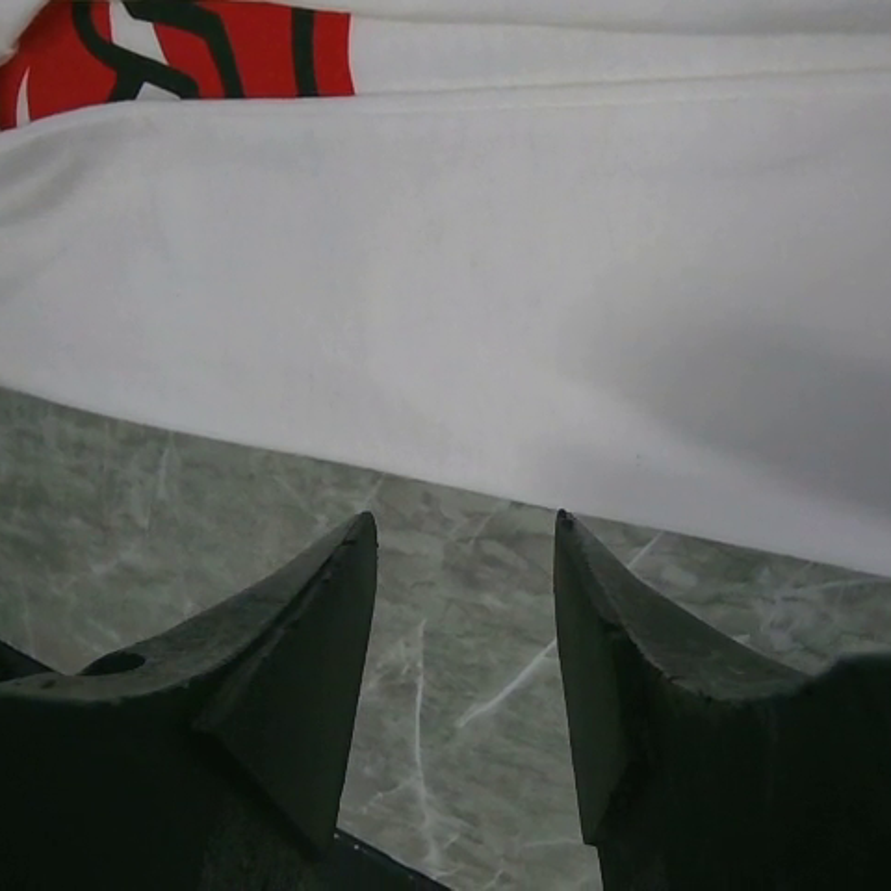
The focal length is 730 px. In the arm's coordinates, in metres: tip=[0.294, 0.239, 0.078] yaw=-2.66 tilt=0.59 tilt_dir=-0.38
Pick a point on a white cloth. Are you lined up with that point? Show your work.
White cloth: at (747, 307)
Spot straight below the gripper: (566, 418)
Gap right in the picture ≈ 0.044 m
Gap up in the picture ≈ 0.036 m
Picture right, in the arm's axes = (cos(yaw), sin(yaw)) = (cos(-2.66), sin(-2.66)) = (-0.886, -0.463)
Picture up, in the arm's axes = (-sin(yaw), cos(yaw)) = (0.463, -0.886)
Move = gap right × picture right + gap up × picture up = 0.044 × (-0.886, -0.463) + 0.036 × (0.463, -0.886) = (-0.022, -0.052) m
Goal = tip + move = (0.294, 0.239) + (-0.022, -0.052) = (0.272, 0.187) m
Length of the move = √((-0.022)² + (-0.052)²) = 0.056 m
Lined up (within 0.02 m)? 0.056 ≥ 0.02, so no
